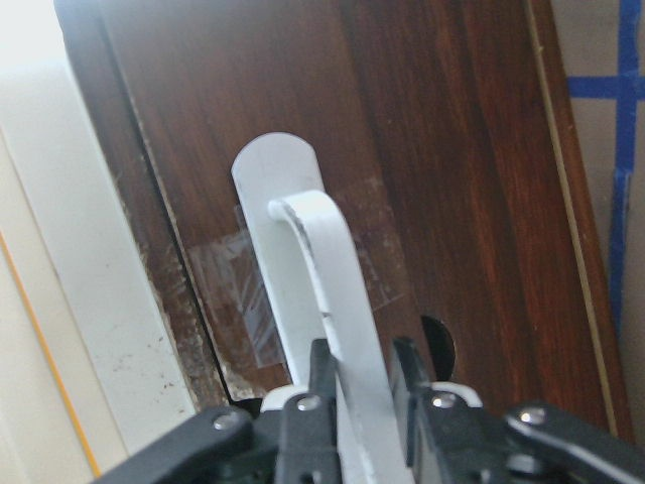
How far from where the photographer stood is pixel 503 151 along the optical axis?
218 mm

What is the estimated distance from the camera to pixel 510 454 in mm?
95

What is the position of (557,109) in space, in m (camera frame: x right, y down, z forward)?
(0.107, -0.061, 0.222)

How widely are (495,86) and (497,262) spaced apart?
8.1 cm

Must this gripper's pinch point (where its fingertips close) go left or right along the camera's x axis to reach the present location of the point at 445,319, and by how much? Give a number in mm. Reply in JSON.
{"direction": "right", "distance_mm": 43}

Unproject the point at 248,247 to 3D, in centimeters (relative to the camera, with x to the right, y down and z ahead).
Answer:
(-3.5, 0.3, 19.8)

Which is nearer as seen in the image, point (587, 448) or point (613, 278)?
point (587, 448)

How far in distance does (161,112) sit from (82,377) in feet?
0.373

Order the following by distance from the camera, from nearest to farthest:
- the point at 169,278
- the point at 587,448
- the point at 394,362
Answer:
1. the point at 587,448
2. the point at 394,362
3. the point at 169,278

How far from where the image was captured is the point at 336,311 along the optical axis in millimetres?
148

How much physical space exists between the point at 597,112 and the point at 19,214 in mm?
248

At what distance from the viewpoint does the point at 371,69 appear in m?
0.201

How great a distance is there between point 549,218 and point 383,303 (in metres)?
0.091

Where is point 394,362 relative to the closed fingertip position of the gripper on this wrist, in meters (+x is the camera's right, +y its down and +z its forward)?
(0.008, -0.001, -0.014)

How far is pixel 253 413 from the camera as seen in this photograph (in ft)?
0.663

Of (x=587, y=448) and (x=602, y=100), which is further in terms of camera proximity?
(x=602, y=100)

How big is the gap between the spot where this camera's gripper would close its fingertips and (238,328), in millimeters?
64

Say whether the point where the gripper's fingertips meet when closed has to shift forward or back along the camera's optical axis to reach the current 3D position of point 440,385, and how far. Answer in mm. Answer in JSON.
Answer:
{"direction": "back", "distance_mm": 36}

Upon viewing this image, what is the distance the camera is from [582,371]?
0.241 meters

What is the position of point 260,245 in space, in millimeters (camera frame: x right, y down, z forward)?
(-28, 2, 187)

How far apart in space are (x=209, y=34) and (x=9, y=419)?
0.175 m

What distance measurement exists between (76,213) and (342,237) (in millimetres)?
110

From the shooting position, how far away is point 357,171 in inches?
8.01

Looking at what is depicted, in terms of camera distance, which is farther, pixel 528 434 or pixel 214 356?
pixel 214 356

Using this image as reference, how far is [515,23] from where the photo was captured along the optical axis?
0.215 meters

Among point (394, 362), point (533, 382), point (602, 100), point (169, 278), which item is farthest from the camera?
point (533, 382)

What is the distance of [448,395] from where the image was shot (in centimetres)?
11.0
